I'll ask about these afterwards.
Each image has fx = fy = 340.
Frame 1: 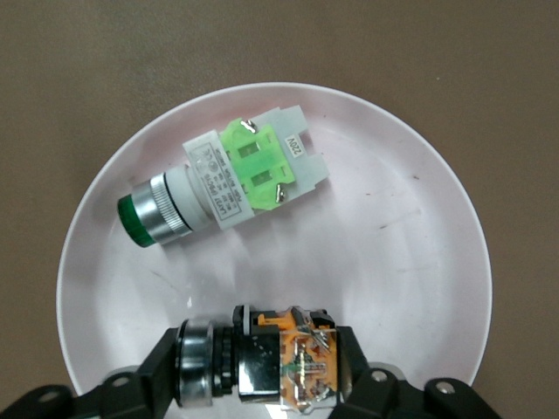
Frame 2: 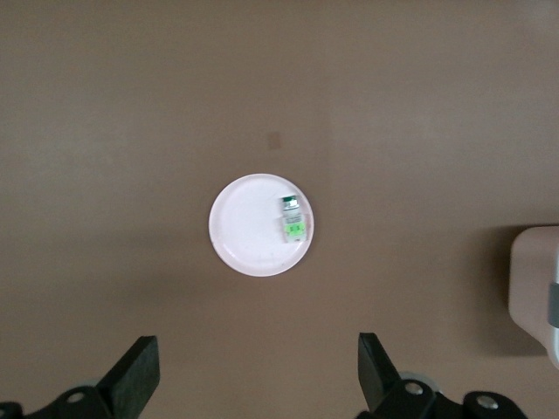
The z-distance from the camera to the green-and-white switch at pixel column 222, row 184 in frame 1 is 0.13 meters.
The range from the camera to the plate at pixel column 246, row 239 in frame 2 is 0.62 meters.
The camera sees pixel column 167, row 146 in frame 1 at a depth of 0.14 meters.
